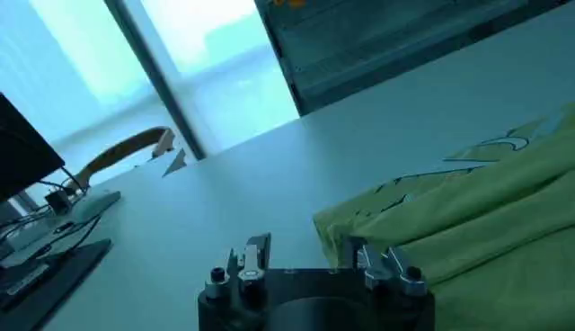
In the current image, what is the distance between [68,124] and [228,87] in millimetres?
851

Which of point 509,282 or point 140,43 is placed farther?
point 140,43

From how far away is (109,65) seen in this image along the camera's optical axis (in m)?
1.47

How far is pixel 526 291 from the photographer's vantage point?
0.20m

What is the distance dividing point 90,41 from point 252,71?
790mm

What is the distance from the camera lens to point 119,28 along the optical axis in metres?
1.41

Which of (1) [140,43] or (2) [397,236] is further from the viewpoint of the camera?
(1) [140,43]

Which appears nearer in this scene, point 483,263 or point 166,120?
point 483,263

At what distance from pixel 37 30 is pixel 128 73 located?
0.43 meters

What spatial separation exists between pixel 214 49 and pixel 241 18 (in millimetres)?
199

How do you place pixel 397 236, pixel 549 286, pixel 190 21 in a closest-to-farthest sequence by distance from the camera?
pixel 549 286 → pixel 397 236 → pixel 190 21

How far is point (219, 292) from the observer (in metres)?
0.15

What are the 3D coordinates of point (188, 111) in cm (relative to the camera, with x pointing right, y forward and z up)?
(-52.7, 155.6, 30.6)

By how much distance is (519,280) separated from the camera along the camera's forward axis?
208mm

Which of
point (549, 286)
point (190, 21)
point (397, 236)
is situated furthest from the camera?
point (190, 21)

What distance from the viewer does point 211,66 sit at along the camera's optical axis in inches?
58.46

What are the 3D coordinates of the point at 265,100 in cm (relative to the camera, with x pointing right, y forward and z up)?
(-11.9, 154.3, 35.8)

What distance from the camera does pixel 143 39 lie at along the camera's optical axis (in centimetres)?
143.1

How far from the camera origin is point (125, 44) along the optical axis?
1439mm

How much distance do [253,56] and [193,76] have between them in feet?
1.06

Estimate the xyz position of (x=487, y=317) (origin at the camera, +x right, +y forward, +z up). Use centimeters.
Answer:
(13.5, 19.9, -10.0)

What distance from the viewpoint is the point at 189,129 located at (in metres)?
1.59

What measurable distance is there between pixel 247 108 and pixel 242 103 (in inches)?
1.41
